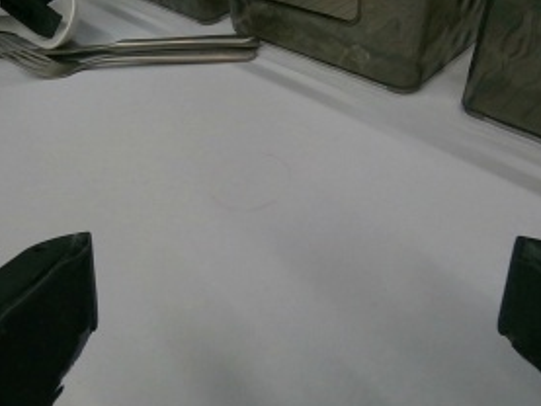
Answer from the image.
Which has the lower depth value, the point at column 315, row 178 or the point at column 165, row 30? The point at column 315, row 178
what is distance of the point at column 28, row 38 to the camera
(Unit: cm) 33.8cm
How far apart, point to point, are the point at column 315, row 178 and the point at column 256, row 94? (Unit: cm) 8.0cm
